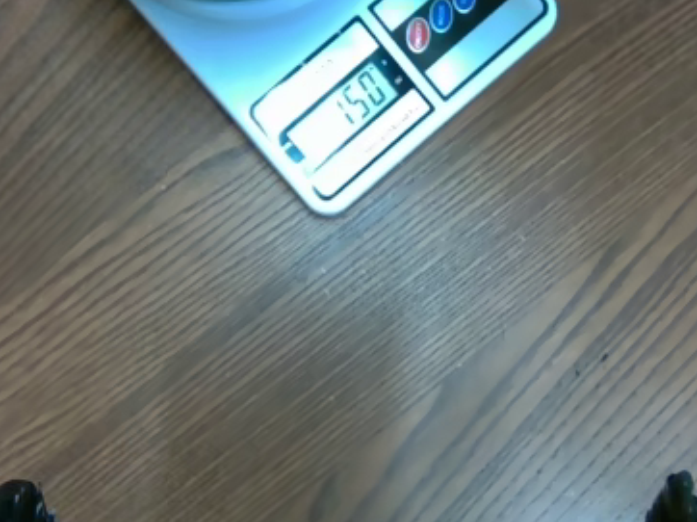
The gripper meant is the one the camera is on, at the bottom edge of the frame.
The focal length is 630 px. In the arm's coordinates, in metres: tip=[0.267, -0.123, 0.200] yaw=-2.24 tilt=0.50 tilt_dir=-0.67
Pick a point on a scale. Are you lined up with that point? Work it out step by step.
Scale: pixel (341, 64)
Where the gripper would land: (351, 387)
Error right in the picture: about -0.006 m
Error up in the picture: about 0.149 m
Picture right, in the arm's axes = (cos(yaw), sin(yaw)) = (cos(-2.24), sin(-2.24)) = (-0.620, -0.784)
Picture up, in the arm's axes = (-sin(yaw), cos(yaw)) = (0.784, -0.620)
Move = error right * picture right + error up * picture up = -0.006 * (-0.620, -0.784) + 0.149 * (0.784, -0.620) = (0.121, -0.088) m
Goal = tip + move = (0.267, -0.123) + (0.121, -0.088) = (0.388, -0.211) m
Distance to move = sqrt(0.121^2 + (-0.088)^2) = 0.150 m
Lined up (within 0.02 m)? 0.150 >= 0.02, so no
